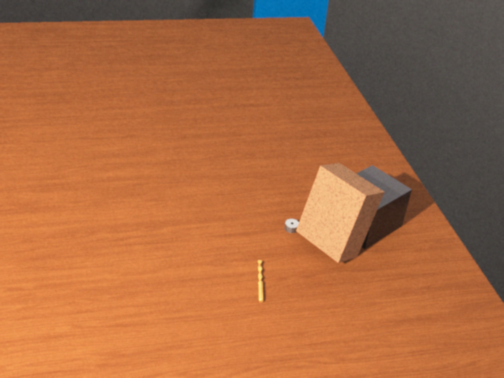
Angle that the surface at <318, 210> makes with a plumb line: 17 deg
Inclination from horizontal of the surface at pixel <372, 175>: 0 deg
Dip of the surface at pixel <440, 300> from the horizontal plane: 0 deg
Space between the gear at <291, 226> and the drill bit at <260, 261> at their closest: 8.2 cm
